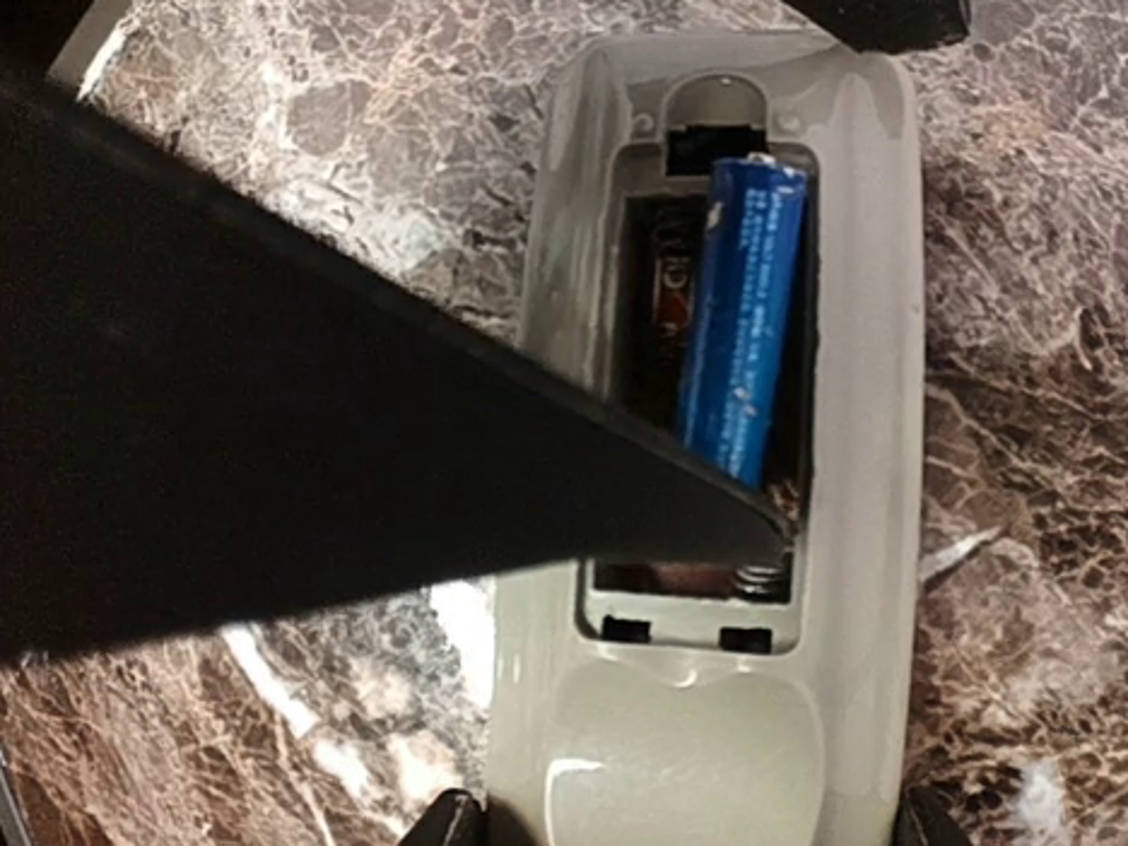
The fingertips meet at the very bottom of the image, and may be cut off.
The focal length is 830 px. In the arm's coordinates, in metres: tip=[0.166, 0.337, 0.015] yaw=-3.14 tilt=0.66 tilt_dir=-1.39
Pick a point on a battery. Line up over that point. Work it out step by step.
Battery: pixel (760, 194)
Spot straight below the gripper: (684, 832)
Error right in the image ≈ 0.012 m
Error up in the image ≈ 0.072 m
Image right, in the arm's axes = (cos(yaw), sin(yaw)) = (cos(-3.14), sin(-3.14)) = (-1.000, -0.002)
Image up, in the arm's axes = (-sin(yaw), cos(yaw)) = (0.002, -1.000)
Move = error right × image right + error up × image up = 0.012 × (-1.000, -0.002) + 0.072 × (0.002, -1.000) = (-0.012, -0.072) m
New position = tip + move = (0.166, 0.337) + (-0.012, -0.072) = (0.154, 0.265) m
Length of the move = √((-0.012)² + (-0.072)²) = 0.073 m
Lined up already (within 0.02 m)? 0.073 ≥ 0.02, so no
